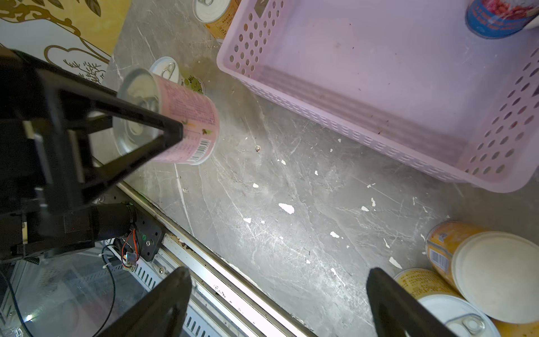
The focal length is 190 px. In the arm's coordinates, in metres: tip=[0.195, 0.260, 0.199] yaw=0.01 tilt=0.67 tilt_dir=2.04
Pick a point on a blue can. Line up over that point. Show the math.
Blue can: at (495, 18)
Going straight down, the gripper lands at: (319, 223)
Gap right in the picture ~ 0.198 m
Gap up in the picture ~ 0.222 m
Picture right, in the arm's axes = (cos(yaw), sin(yaw)) = (cos(0.01), sin(0.01)) = (1.000, 0.010)
Picture up, in the arm's axes = (-sin(yaw), cos(yaw)) = (-0.010, 1.000)
Move = gap right * picture right + gap up * picture up = 0.198 * (1.000, 0.010) + 0.222 * (-0.010, 1.000) = (0.196, 0.224) m
Goal = tip + move = (0.195, 0.260) + (0.196, 0.224) = (0.391, 0.484) m
Distance to move = sqrt(0.196**2 + 0.224**2) = 0.298 m
Lined up to begin with (within 0.02 m)? 0.298 >= 0.02, so no
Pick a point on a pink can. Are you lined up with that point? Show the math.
Pink can: at (146, 90)
Going straight down, the gripper lands at: (319, 223)
Gap right in the picture ~ -0.120 m
Gap up in the picture ~ 0.118 m
Picture right, in the arm's axes = (cos(yaw), sin(yaw)) = (cos(0.01), sin(0.01)) = (1.000, 0.010)
Picture up, in the arm's axes = (-sin(yaw), cos(yaw)) = (-0.010, 1.000)
Move = gap right * picture right + gap up * picture up = -0.120 * (1.000, 0.010) + 0.118 * (-0.010, 1.000) = (-0.121, 0.117) m
Goal = tip + move = (0.195, 0.260) + (-0.121, 0.117) = (0.074, 0.377) m
Distance to move = sqrt((-0.121)**2 + 0.117**2) = 0.168 m
Lined up (within 0.02 m)? 0.168 >= 0.02, so no
